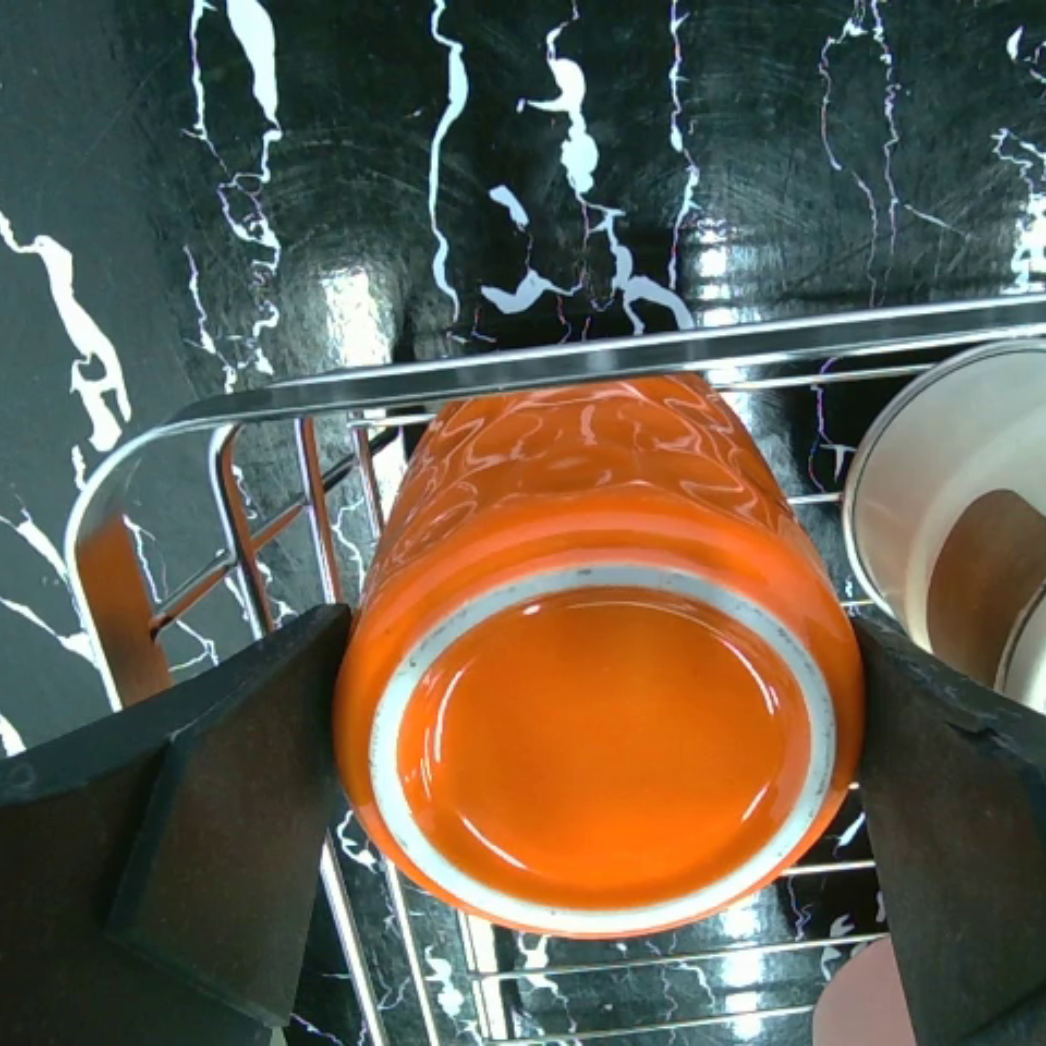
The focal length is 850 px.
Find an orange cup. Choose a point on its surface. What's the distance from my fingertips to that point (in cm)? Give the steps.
Where the fingertips would meet: pixel (604, 641), depth ≈ 14.9 cm
Orange cup: pixel (600, 687), depth ≈ 11.8 cm
Forward = object depth - fingertip depth = 11.8 - 14.9 = -3.1 cm
Right of the fingertips ≈ 0.0 cm
Down from the fingertips ≈ 0.2 cm
Distance = √(forward² + right² + down²) = √((-3.1)² + 0.0² + 0.2²) = 3.1 cm
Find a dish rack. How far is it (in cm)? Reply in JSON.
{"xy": [765, 349], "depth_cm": 11.9}
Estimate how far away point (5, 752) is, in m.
0.250
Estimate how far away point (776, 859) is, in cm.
13.4
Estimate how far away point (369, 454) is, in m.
0.223
